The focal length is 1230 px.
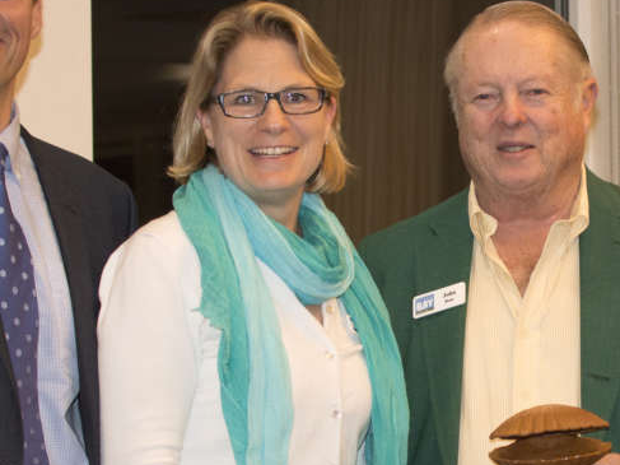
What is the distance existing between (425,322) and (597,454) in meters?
0.54

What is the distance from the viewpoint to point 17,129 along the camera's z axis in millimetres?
2284

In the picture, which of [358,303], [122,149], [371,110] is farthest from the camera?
[371,110]

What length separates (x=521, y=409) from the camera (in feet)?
8.12

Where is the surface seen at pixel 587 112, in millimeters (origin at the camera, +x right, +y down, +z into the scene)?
(586, -253, 2640)

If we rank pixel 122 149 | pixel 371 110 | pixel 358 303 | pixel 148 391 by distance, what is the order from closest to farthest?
pixel 148 391
pixel 358 303
pixel 122 149
pixel 371 110

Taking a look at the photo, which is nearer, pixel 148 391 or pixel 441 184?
pixel 148 391

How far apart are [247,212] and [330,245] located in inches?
7.9

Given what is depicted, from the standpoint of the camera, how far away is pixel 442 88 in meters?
4.11

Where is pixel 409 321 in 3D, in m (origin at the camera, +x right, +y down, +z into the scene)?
(0.21, 0.19, 2.67)

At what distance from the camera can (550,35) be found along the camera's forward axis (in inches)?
102

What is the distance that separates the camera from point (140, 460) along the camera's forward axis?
1.99 metres

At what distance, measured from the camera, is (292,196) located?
235cm

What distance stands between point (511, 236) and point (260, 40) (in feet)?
2.42

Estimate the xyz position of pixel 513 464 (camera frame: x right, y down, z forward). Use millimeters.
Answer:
(358, 408, 2188)

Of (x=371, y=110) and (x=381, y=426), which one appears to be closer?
(x=381, y=426)

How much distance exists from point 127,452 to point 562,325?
0.99 meters

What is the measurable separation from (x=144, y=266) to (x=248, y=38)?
0.49 meters

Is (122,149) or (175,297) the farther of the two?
(122,149)

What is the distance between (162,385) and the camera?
6.64 feet

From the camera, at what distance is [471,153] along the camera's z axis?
261 cm

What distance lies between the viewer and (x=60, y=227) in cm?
228

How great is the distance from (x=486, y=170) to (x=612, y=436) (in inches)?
23.4
